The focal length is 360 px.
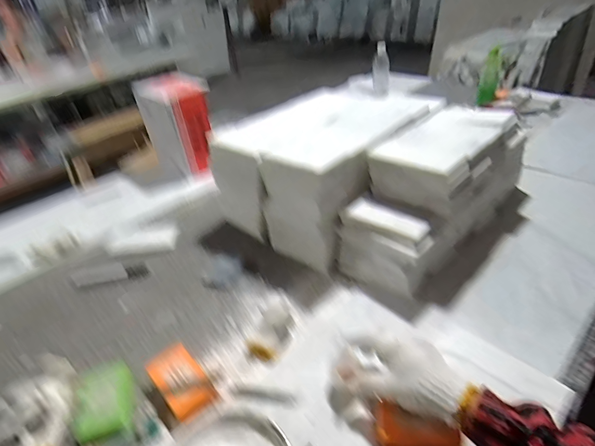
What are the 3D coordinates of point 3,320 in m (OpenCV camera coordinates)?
(-0.553, 0.183, 0.669)

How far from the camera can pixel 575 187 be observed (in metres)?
0.84

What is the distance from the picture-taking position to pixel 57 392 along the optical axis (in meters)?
0.50

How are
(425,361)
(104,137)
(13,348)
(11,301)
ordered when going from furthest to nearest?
1. (104,137)
2. (11,301)
3. (13,348)
4. (425,361)

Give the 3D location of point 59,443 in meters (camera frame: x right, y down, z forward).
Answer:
(-0.300, 0.278, 0.448)

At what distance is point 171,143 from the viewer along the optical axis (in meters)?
1.05

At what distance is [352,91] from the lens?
1.77m

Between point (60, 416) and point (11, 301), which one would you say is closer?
point (60, 416)

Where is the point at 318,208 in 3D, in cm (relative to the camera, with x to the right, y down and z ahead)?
(3.6, -2.6, 61.7)

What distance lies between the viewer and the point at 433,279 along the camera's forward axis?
0.64 metres

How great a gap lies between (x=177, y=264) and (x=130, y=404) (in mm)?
312

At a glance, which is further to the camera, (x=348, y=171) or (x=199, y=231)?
(x=199, y=231)

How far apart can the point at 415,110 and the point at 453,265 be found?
0.37m

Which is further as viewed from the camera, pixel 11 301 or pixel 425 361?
pixel 11 301

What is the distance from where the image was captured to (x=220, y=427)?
423mm

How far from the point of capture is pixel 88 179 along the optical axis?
89.31 inches

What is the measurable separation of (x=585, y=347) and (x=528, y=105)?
112.9 centimetres

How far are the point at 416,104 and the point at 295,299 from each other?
1.731 ft

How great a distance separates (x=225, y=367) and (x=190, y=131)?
0.71m

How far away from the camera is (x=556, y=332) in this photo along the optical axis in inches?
21.54

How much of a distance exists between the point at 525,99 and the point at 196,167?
1213 mm

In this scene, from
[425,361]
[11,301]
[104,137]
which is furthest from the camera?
[104,137]

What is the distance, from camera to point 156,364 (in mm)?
522
